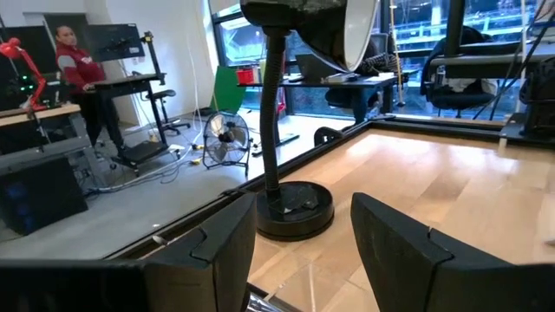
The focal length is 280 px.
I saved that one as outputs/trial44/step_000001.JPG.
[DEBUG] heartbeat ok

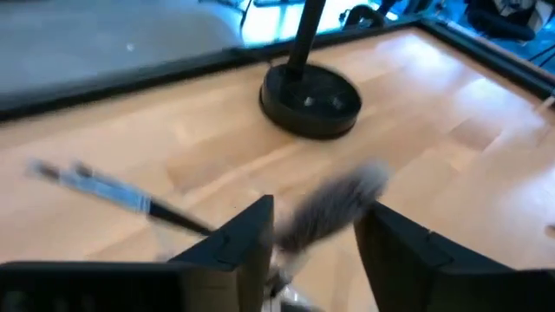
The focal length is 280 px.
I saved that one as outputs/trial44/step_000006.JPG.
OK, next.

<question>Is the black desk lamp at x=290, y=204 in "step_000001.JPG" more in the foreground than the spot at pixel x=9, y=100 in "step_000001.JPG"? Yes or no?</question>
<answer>Yes</answer>
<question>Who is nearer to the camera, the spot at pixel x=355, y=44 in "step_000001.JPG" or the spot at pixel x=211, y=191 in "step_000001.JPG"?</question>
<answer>spot at pixel x=355, y=44 in "step_000001.JPG"</answer>
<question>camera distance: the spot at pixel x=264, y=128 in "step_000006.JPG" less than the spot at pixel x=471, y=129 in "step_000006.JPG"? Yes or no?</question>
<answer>Yes</answer>
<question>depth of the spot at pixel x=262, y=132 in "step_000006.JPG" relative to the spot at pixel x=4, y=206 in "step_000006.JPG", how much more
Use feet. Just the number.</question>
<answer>0.4</answer>
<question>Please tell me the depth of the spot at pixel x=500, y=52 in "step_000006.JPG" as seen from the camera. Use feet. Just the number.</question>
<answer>2.0</answer>
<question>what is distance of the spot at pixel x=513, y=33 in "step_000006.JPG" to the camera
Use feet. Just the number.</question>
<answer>7.5</answer>
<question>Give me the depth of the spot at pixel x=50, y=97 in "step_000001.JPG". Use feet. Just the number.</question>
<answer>8.1</answer>
